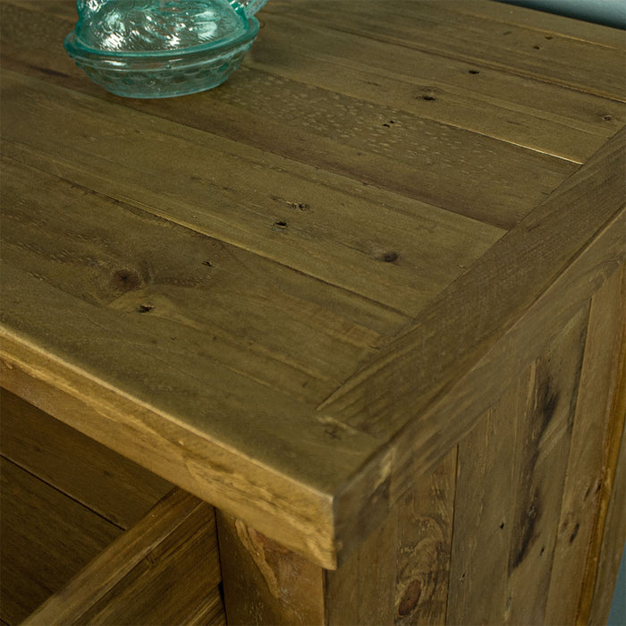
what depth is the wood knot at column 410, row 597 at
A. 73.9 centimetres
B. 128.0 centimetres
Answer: A. 73.9 centimetres
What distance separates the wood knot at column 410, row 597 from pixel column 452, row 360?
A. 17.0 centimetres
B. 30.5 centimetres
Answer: A. 17.0 centimetres
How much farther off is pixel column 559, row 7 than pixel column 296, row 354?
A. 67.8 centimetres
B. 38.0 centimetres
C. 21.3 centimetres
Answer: B. 38.0 centimetres
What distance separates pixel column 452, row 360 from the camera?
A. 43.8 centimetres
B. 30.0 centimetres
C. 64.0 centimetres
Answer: C. 64.0 centimetres
